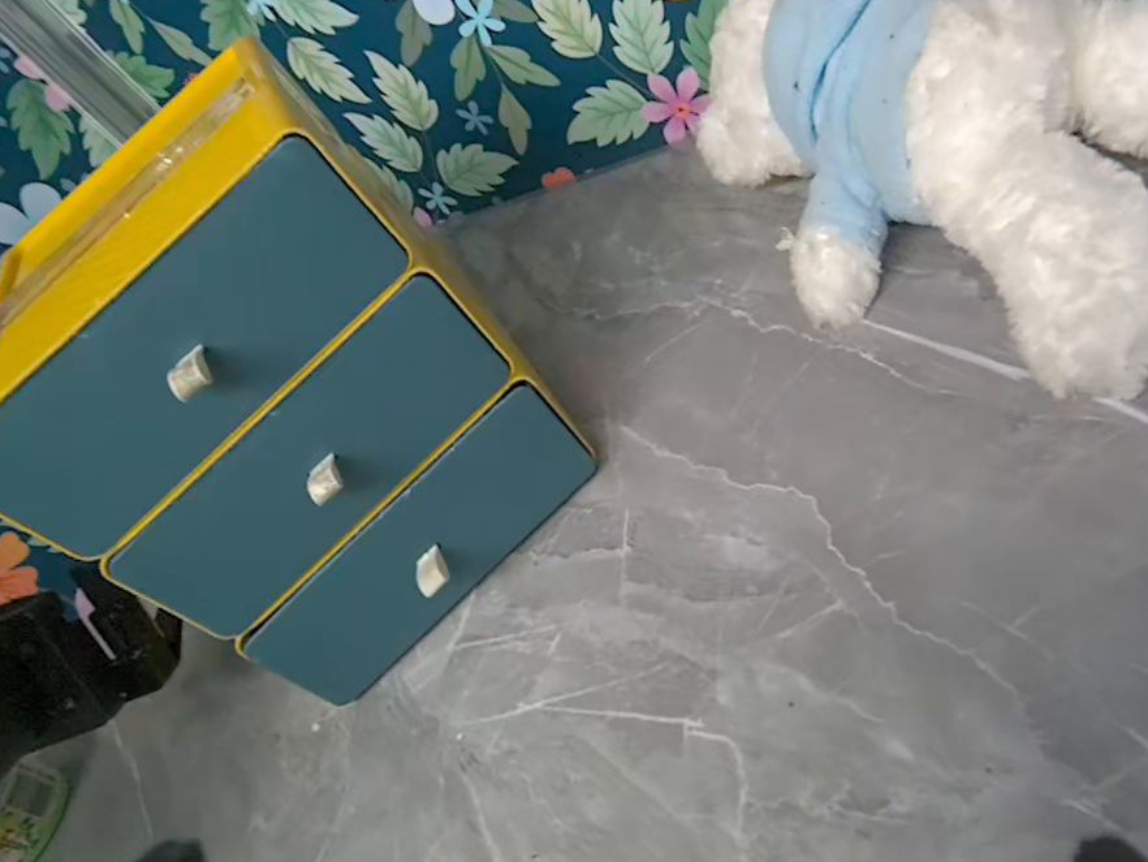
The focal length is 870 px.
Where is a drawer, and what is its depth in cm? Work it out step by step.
Location: (516, 461)
Endpoints: (290, 679), (562, 424)
Size in the image = sqrt((562 - 290)^2 + (679 - 424)^2) = 373 px
Physical size ≈ 18.5 cm
Distance from the camera = focal length * physical size / size in the image = 870 * 18.5 / 373 = 43.2 cm
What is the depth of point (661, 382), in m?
0.494
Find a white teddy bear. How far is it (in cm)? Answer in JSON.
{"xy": [915, 76], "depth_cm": 36.4}
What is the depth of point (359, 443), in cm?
40.3
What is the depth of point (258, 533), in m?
0.399
